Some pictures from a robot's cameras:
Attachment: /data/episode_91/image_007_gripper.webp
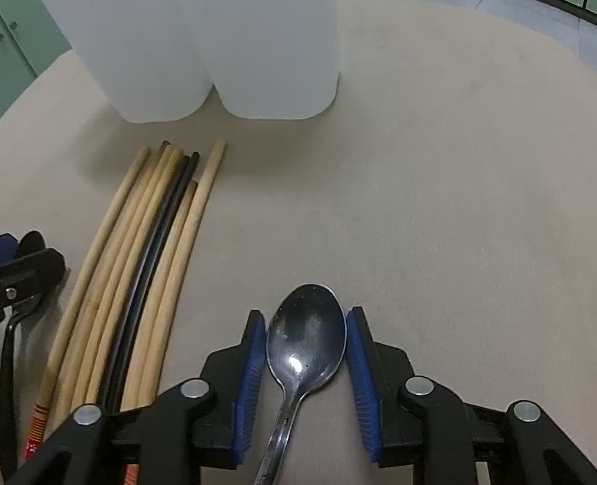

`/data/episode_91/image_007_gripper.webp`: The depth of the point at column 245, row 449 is 3in.
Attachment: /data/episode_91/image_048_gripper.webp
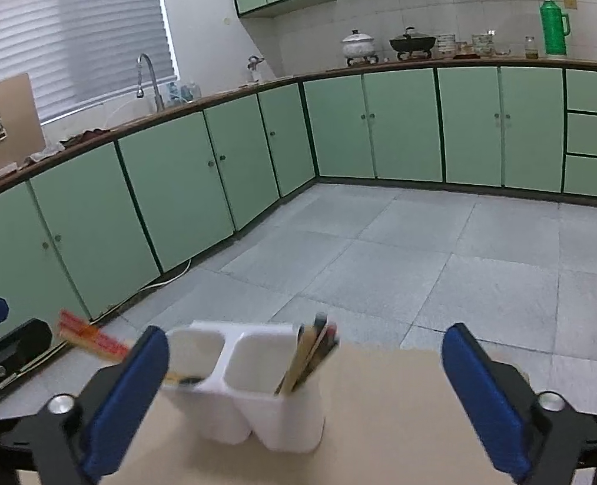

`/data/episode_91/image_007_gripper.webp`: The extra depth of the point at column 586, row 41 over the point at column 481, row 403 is 36in.
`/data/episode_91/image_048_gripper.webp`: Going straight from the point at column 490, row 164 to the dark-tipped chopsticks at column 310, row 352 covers 79in.
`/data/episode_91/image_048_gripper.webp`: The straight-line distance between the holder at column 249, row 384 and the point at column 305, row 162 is 90in.
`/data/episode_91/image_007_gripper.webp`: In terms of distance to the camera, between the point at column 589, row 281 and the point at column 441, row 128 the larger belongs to the point at column 441, row 128.
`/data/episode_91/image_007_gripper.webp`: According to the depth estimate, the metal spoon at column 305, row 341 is 5in from the camera.
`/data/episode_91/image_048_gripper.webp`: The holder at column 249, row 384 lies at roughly 12in from the camera.
